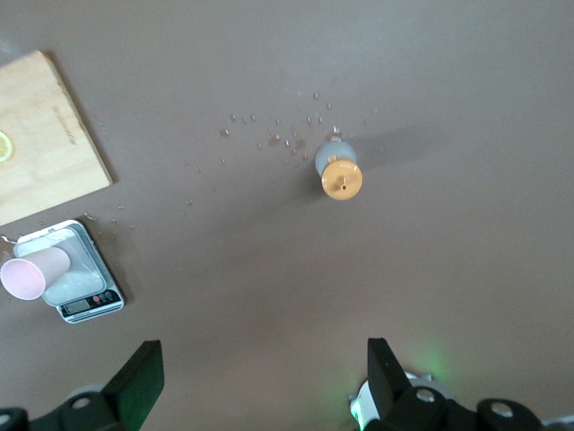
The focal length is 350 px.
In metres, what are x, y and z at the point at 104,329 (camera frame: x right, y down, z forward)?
(-0.406, 0.248, 0.756)

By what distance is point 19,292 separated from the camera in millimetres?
582

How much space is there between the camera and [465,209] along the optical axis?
61.6cm

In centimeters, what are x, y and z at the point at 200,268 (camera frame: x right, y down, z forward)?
(-17.7, 10.3, 69.1)

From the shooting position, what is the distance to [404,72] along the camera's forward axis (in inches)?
21.77

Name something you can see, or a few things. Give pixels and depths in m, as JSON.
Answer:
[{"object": "pink cup", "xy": [27, 272], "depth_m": 0.574}, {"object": "sauce bottle", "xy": [337, 171], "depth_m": 0.445}]

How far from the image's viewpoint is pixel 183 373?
0.780 m

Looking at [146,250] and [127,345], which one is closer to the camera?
[146,250]

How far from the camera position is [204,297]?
28.03 inches

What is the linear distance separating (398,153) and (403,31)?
0.188 meters

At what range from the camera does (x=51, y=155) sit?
620 millimetres

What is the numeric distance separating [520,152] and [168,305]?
72.2cm

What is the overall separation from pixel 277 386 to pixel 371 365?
0.705 metres

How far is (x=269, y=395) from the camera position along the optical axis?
782 millimetres

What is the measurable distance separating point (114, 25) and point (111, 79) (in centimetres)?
8.4

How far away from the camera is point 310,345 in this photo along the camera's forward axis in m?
0.731

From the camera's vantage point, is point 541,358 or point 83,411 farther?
point 541,358

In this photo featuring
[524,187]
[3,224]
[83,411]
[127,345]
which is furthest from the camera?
[127,345]
